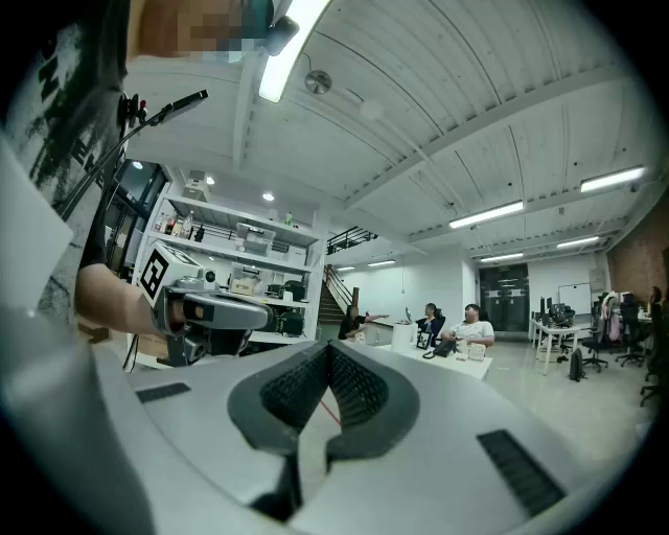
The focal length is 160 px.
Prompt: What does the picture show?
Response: A fisheye view from a gripper in a bright, white-ceilinged workspace, with a person holding another gripper device on the left, shelves behind it, and three people seated around a table in the background.

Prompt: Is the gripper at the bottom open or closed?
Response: Slightly open

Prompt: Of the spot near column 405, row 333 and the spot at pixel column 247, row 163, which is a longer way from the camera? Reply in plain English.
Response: The spot at pixel column 247, row 163 is the more distant one.

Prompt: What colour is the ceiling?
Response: White

